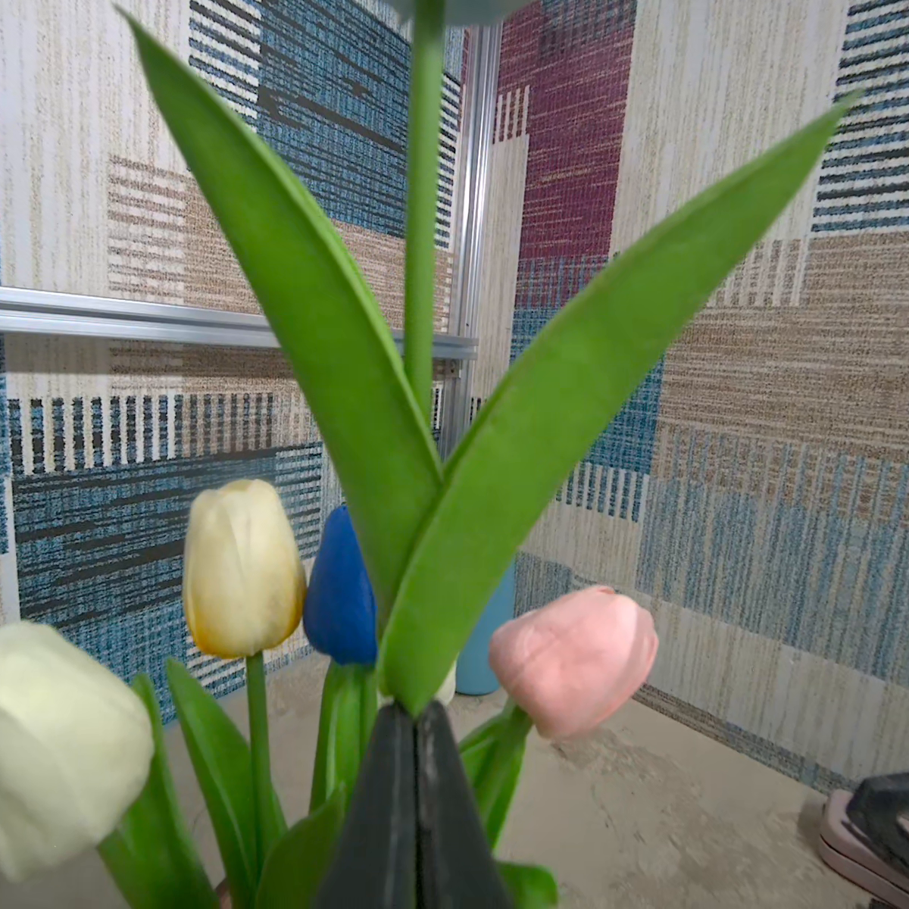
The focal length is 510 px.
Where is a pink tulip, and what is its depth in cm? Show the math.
Position in the image: (572, 657)
Opposite edges: (515, 703), (638, 605)
Apparent size = √((638 − 515)² + (703 − 605)²) = 157 px
True size ≈ 4.2 cm
Distance = focal length × true size / apparent size = 510 × 4.2 / 157 = 13.6 cm
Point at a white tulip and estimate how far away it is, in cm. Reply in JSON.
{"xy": [26, 743], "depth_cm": 8.4}
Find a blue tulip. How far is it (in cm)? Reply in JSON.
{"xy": [340, 610], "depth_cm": 13.5}
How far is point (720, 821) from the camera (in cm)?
45.2
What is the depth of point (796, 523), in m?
0.540
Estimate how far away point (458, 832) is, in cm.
6.3
